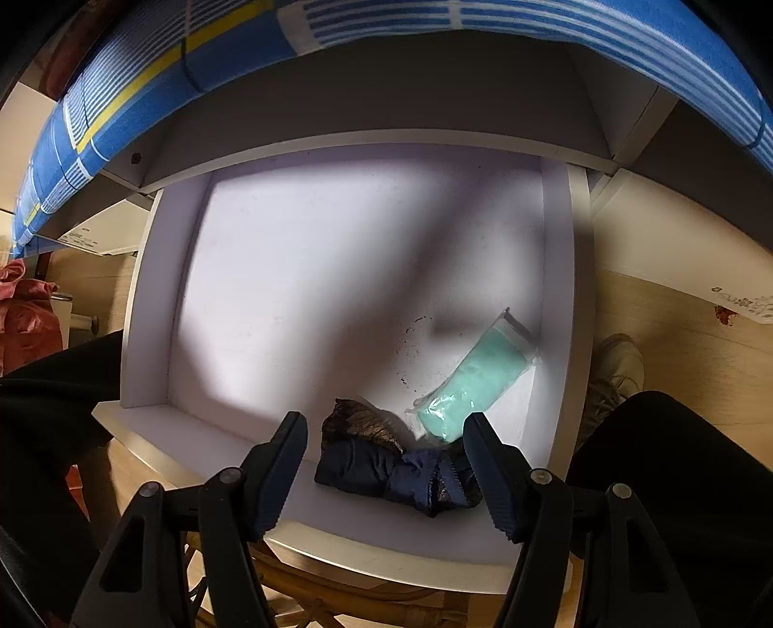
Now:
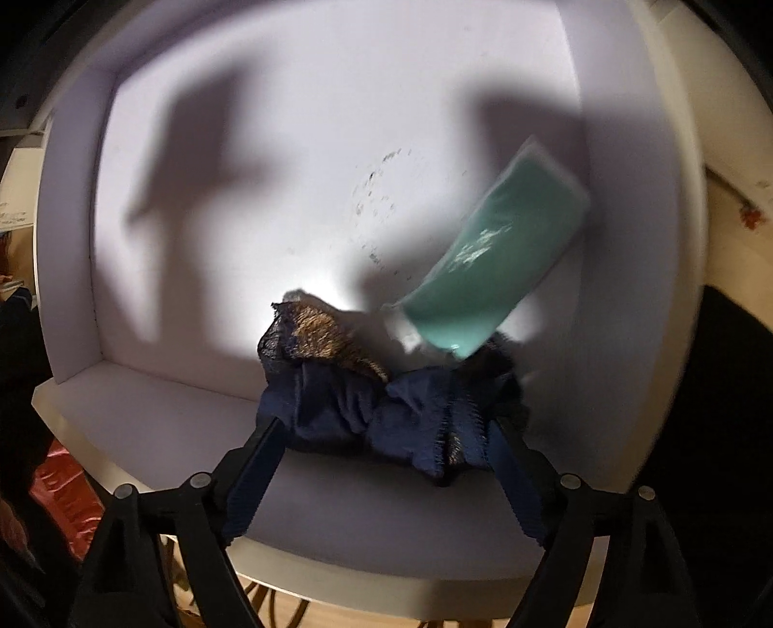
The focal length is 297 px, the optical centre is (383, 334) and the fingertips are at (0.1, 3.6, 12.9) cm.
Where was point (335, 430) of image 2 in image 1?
[369, 477]
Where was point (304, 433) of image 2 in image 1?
[349, 477]
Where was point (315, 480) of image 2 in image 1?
[353, 507]
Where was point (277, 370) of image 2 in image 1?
[334, 440]
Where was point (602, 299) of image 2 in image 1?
[537, 412]
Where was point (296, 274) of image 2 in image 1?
[350, 382]
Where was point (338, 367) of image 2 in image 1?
[374, 443]
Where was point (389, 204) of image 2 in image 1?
[415, 349]
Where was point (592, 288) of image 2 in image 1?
[534, 405]
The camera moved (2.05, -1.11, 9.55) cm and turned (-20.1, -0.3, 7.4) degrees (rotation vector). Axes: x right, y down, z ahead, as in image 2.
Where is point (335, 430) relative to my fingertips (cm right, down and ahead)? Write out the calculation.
Match in image 1: (369, 477)
Lens distortion: too large to triangulate
Depth ≈ 13.5 cm
Right of the camera ≈ -2.3 cm
Down from the camera ≈ 4.5 cm
Offset = (right, down, depth) - fingertips = (-2.3, 4.5, 13.5) - (0.1, 3.6, 12.9) = (-2.4, 0.9, 0.6) cm
Would closing now pinch that exact spot? maybe
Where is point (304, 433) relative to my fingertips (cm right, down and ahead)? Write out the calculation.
Match in image 1: (349, 477)
Lens distortion: too large to triangulate
Depth ≈ 13.4 cm
Right of the camera ≈ -3.8 cm
Down from the camera ≈ 4.7 cm
Offset = (right, down, depth) - fingertips = (-3.8, 4.7, 13.4) - (0.1, 3.6, 12.9) = (-3.9, 1.1, 0.5) cm
Would closing now pinch that exact spot? maybe
